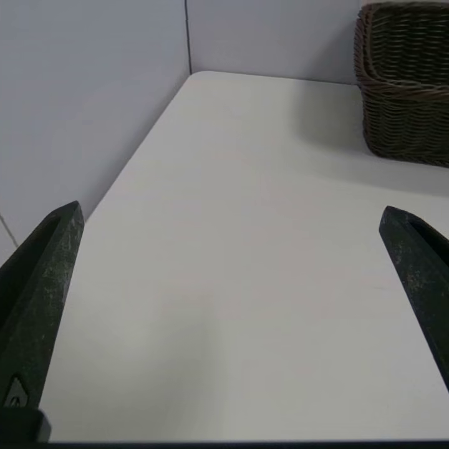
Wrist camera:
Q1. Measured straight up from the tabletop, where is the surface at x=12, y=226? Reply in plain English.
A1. Its height is 61 mm.

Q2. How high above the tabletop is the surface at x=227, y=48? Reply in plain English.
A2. It's 37 mm up.

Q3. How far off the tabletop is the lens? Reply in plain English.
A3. It's 273 mm up.

